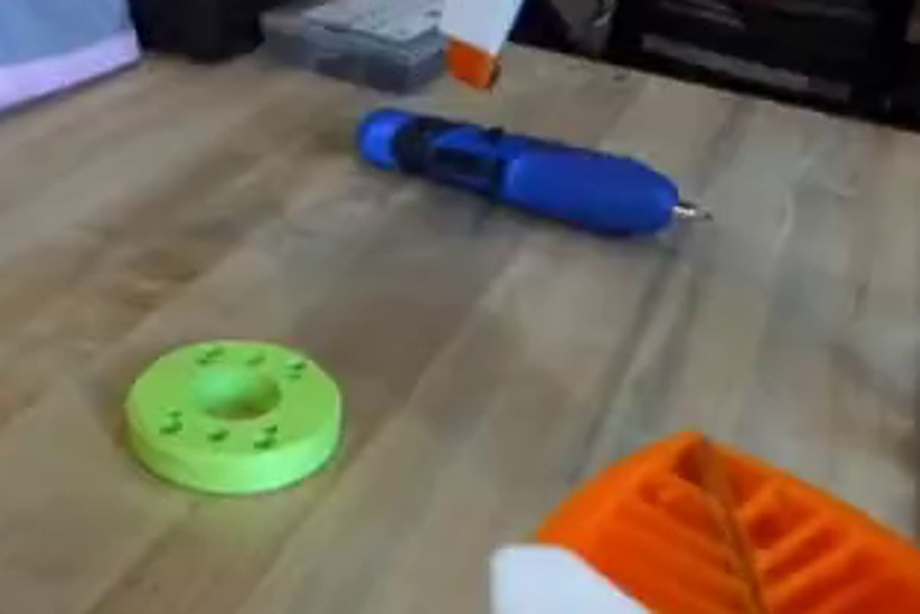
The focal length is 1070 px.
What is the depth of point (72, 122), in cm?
71.0
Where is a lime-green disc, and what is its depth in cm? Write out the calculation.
Position in the image: (237, 405)
Endpoints: (128, 417), (340, 417)
Size in pixels = 340 - 128 = 212 px
Actual size ~ 8.6 cm
Distance from the camera = focal length * actual size / size in pixels = 1070 * 8.6 / 212 = 43.4 cm
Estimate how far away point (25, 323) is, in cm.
51.4
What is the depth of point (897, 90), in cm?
166.1
